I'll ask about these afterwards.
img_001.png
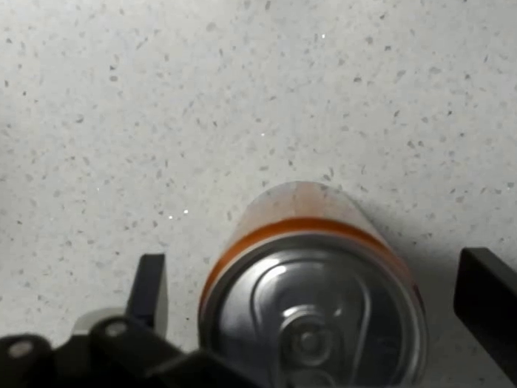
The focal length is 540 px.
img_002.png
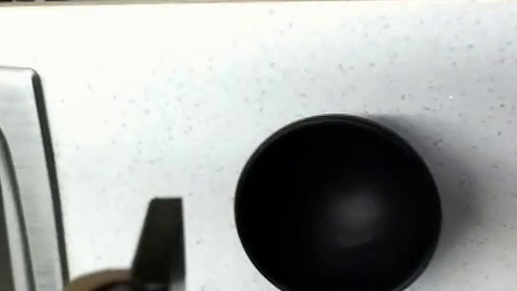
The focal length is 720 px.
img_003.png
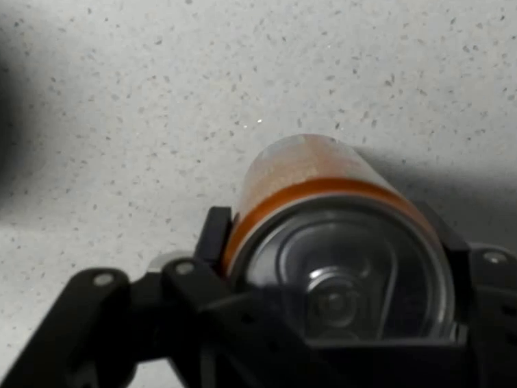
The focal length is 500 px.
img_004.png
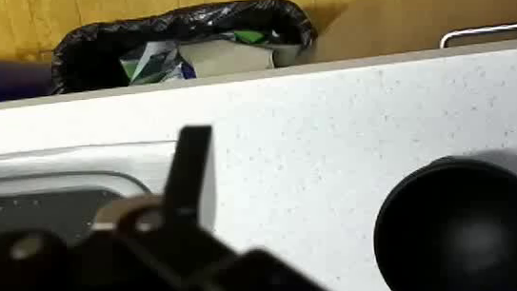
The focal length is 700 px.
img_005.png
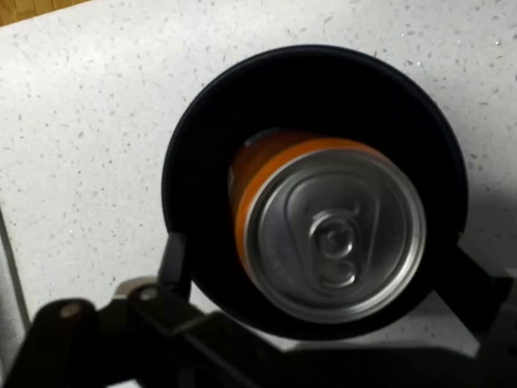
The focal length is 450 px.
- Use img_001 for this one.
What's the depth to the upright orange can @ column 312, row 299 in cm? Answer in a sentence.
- Measured from the camera, the upright orange can @ column 312, row 299 is 14.2 cm away.
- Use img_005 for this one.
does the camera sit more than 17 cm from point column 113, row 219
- yes
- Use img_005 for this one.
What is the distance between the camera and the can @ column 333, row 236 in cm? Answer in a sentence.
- From where the picture was taken, the can @ column 333, row 236 is about 13.6 cm away.
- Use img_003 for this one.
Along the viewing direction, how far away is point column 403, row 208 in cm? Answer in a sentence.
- The depth at point column 403, row 208 is 13.1 cm.
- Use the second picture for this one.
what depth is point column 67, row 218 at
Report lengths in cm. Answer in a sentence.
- Judging by eye, point column 67, row 218 is 53.0 cm from the camera.
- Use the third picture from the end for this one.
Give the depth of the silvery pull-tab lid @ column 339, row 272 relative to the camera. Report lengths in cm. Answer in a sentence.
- The photo places the silvery pull-tab lid @ column 339, row 272 at a depth of 13.0 cm.
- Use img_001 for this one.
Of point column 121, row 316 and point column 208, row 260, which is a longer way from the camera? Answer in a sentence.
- Of the pair point column 121, row 316 and point column 208, row 260, the one farther out is point column 208, row 260.
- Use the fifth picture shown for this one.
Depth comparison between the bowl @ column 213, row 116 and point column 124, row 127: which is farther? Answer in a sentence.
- Depth comparison of the bowl @ column 213, row 116 and point column 124, row 127: the farther is point column 124, row 127.
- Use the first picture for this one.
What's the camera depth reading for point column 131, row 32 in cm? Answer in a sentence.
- From the lens, point column 131, row 32 is about 23.2 cm away.
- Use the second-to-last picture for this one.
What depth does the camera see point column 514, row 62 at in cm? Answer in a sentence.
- From the lens, point column 514, row 62 is about 49.2 cm away.
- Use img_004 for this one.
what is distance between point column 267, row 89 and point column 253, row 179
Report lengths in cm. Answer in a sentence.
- The distance of point column 267, row 89 from point column 253, row 179 is about 7.6 cm.
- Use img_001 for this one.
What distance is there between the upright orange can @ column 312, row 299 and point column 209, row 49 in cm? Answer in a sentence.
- The straight-line distance between the upright orange can @ column 312, row 299 and point column 209, row 49 is 13.1 cm.
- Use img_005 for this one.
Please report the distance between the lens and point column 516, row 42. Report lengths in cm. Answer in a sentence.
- From where the picture was taken, point column 516, row 42 is about 21.8 cm away.
